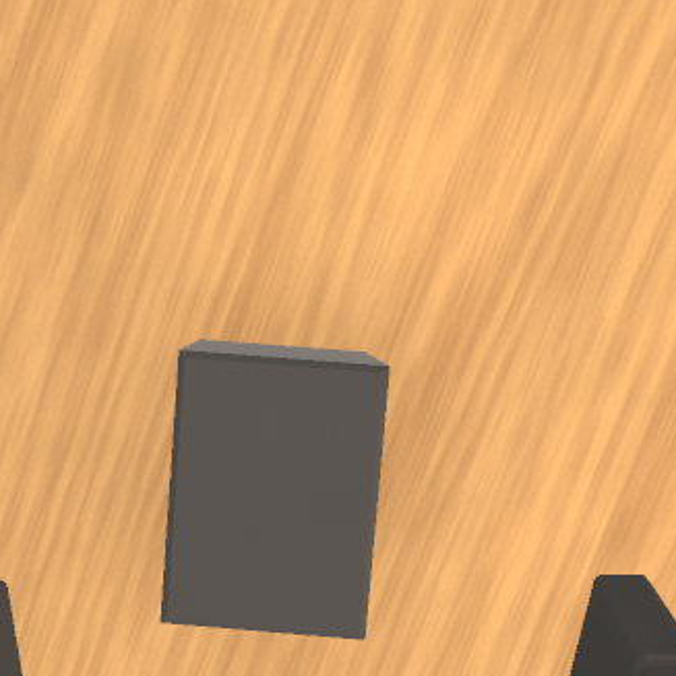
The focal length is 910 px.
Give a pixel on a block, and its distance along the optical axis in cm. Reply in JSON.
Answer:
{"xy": [273, 488], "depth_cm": 16.1}

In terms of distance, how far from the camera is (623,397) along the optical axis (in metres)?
0.216

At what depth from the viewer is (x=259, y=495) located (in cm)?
16.1

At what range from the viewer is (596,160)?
21.3cm

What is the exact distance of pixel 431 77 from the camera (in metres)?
0.210

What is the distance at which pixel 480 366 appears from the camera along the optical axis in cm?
21.3

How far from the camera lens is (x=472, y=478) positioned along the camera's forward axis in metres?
0.214

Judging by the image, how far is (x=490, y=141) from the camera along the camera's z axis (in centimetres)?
21.1
